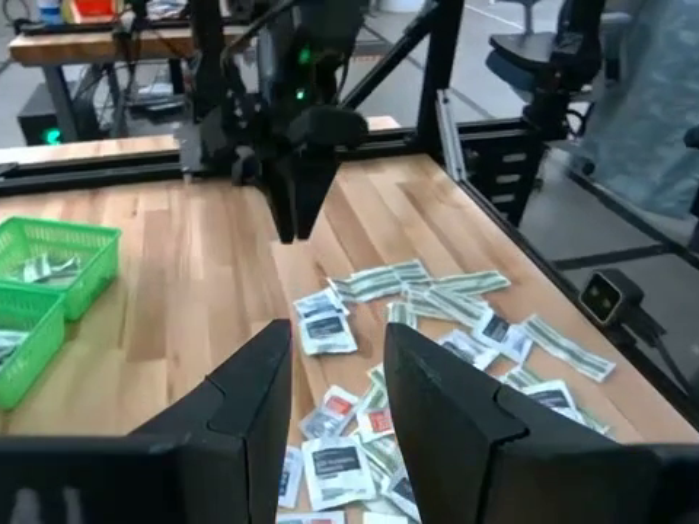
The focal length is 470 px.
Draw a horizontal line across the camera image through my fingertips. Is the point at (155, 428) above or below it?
Below
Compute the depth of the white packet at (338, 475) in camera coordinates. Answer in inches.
About 14.8 inches
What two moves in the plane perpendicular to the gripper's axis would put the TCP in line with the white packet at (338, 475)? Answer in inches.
Right: 0.6 inches; down: 9.0 inches
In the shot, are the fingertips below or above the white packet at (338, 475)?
Above
